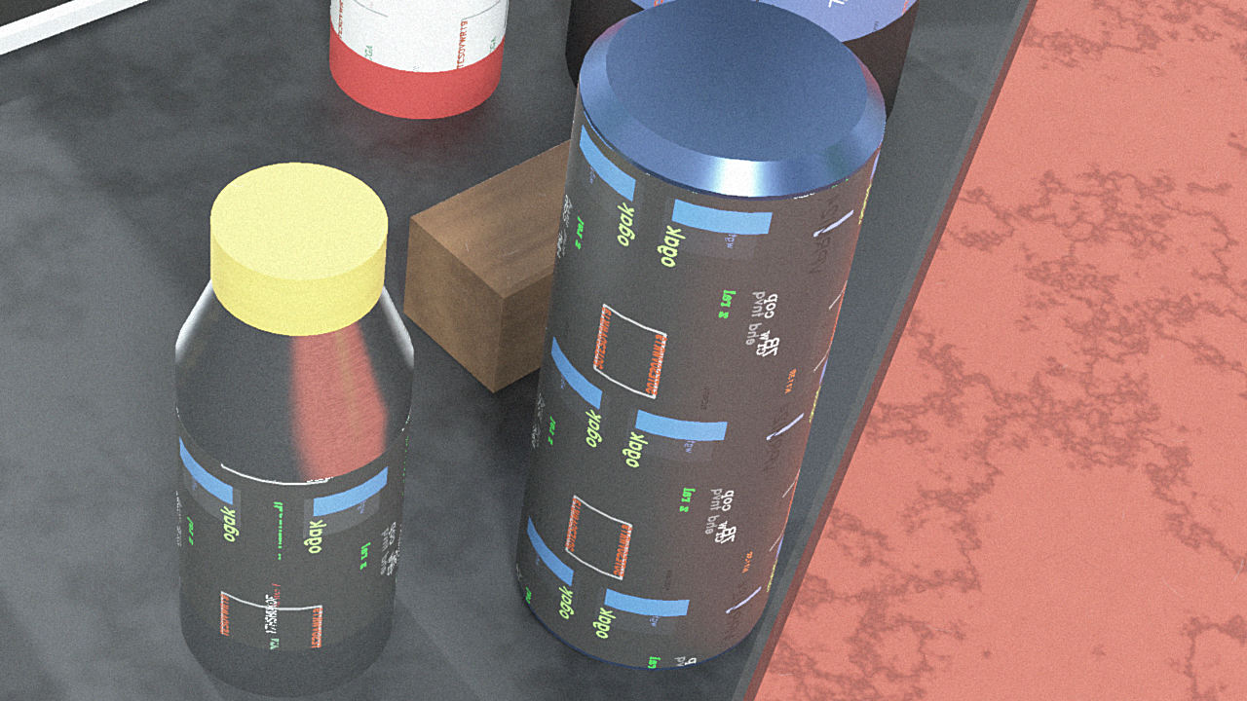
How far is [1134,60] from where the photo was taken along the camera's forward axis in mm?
1971

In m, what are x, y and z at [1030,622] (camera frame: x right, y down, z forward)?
(0.259, 0.173, 1.523)

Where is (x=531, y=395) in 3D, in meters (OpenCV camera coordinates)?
(-0.021, 0.010, 0.535)

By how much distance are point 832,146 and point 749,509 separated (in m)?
0.09

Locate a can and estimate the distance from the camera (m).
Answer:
[690, 322], 0.411 m

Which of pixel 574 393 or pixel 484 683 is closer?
pixel 574 393

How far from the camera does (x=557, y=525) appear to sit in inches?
18.20

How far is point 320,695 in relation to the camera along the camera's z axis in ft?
1.54

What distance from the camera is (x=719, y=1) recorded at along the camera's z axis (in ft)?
1.38

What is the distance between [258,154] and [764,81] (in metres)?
0.21

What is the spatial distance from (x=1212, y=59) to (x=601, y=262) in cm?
166.2

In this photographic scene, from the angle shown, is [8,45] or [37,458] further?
[8,45]

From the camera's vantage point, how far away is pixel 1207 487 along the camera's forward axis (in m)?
1.63

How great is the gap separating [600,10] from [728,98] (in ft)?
0.64

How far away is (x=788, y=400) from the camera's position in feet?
1.42

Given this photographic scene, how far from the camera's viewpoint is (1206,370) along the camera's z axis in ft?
5.62

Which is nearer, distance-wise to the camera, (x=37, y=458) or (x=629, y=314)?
(x=629, y=314)

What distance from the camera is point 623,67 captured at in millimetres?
405
